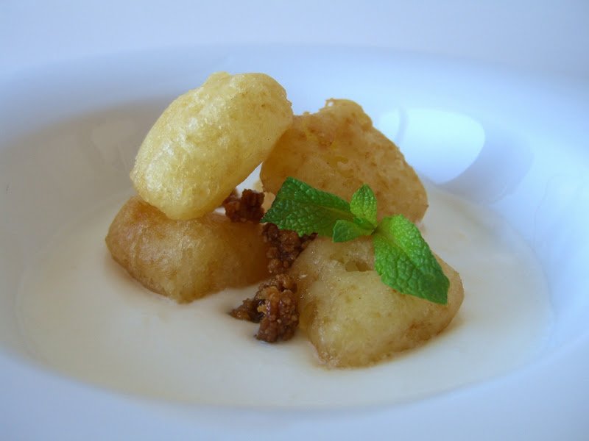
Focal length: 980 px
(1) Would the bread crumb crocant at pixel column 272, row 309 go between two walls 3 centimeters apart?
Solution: Yes
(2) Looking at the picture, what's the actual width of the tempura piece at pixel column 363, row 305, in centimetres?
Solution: Looks like 3.9 centimeters.
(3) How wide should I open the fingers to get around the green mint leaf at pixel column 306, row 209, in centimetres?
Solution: Probably around 1.2 centimeters.
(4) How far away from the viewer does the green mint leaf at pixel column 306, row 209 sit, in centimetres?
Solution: It's 24.5 centimeters away.
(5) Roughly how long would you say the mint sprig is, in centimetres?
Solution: Roughly 4.7 centimeters at its longest.
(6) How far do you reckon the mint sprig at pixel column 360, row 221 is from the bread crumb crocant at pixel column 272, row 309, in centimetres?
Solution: Roughly 3.1 centimeters in a straight line.
